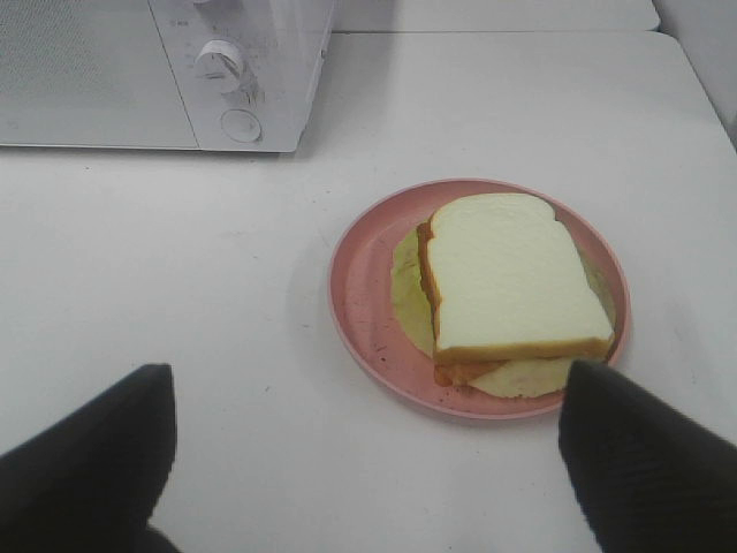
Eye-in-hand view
<question>What's the straight-line gap from fingertip to the round pink plate at 356,298 in centimetres?</question>
<answer>About 31.4 cm.</answer>
<question>How far does the thick white-bread sandwich at 513,278 lie from the point of view of this shot in centimetres?</question>
<answer>38.1 cm from the camera.</answer>
<question>So is the thick white-bread sandwich at 513,278 left of the fingers, or right of them?</question>
<answer>Confirmed: right.</answer>
